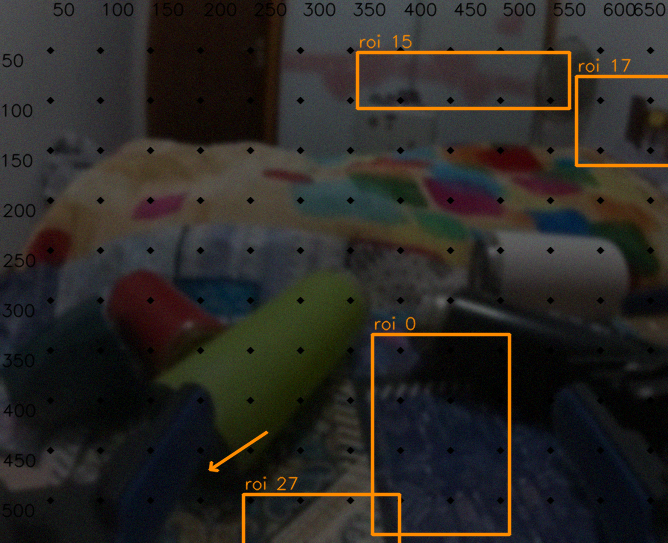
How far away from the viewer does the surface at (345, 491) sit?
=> 8 inches
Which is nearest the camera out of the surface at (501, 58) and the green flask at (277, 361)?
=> The green flask at (277, 361)
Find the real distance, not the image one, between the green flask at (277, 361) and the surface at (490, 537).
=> 6 inches
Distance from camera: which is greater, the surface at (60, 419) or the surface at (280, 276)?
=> The surface at (280, 276)
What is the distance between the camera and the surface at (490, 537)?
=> 6 inches
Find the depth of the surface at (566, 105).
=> 62 inches
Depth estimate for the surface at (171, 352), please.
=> 9 inches
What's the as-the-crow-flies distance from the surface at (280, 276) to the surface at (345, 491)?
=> 14 inches
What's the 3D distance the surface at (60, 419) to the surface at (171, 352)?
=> 4 inches
